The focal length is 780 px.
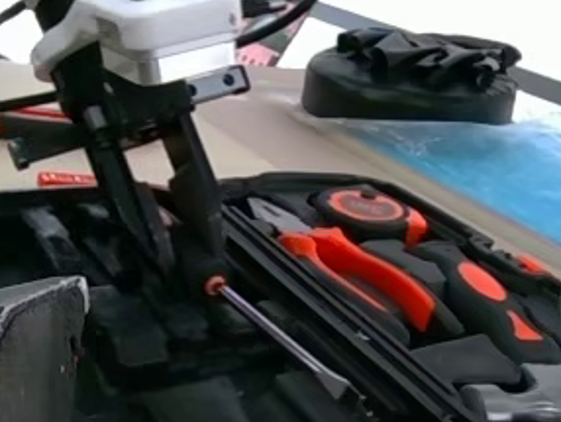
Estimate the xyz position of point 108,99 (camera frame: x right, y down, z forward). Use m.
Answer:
(-0.068, -0.044, 0.313)

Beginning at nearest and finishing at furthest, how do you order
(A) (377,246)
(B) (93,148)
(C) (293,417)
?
(C) (293,417), (B) (93,148), (A) (377,246)

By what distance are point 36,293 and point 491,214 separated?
1.664 ft

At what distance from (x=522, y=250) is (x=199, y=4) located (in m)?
0.320

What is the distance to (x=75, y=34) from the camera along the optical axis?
0.294 m

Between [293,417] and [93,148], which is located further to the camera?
[93,148]

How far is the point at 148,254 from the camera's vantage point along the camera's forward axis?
1.070 ft

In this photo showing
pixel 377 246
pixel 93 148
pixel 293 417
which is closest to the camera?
pixel 293 417

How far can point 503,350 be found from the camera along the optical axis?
1.107 ft

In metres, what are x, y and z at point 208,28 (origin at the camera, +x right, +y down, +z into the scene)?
(-0.025, -0.064, 0.281)

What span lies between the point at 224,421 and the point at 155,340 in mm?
52

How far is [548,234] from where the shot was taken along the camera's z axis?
536 mm

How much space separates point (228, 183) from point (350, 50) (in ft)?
1.132

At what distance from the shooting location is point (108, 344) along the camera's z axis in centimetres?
28.6

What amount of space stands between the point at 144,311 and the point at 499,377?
0.147 m

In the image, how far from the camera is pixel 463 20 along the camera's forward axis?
1070mm

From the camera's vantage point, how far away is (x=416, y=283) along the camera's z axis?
37.3 cm

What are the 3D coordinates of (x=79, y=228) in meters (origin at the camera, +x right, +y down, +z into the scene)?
(-0.095, 0.009, 0.371)

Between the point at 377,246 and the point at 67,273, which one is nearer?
the point at 67,273

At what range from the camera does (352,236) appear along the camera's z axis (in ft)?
1.404

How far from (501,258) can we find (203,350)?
0.622 ft

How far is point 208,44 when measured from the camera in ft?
0.931
